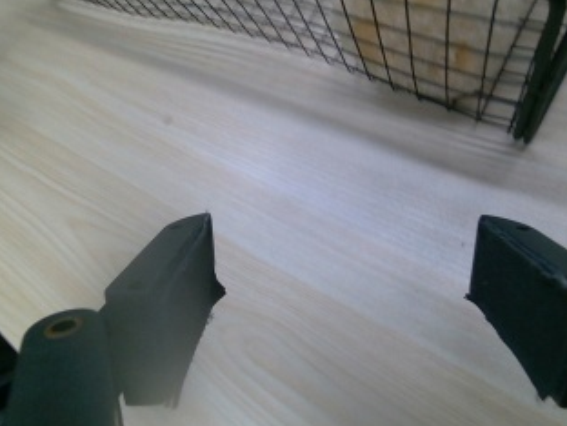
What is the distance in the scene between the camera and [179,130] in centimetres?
22.9

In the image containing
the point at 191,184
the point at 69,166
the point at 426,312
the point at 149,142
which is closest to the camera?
the point at 426,312

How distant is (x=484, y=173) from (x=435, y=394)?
0.088 meters

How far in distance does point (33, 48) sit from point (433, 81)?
1.003 ft

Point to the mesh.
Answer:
(431, 31)

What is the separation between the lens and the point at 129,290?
67 millimetres

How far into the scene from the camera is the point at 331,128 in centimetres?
19.1

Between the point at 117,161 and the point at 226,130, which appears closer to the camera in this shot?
the point at 226,130

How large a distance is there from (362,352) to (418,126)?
100 mm

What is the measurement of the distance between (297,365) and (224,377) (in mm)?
34

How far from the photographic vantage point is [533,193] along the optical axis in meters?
0.147

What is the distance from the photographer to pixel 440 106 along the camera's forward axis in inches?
6.79

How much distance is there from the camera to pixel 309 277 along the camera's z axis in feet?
0.563

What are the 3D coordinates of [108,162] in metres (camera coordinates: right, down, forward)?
(-0.105, -0.030, 0.244)

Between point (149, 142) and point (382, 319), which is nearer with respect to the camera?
point (382, 319)

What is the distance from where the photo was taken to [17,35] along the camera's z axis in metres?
0.334

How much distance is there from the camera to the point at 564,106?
0.498 ft

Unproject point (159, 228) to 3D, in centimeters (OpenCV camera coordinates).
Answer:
(-6.5, 0.8, 21.2)
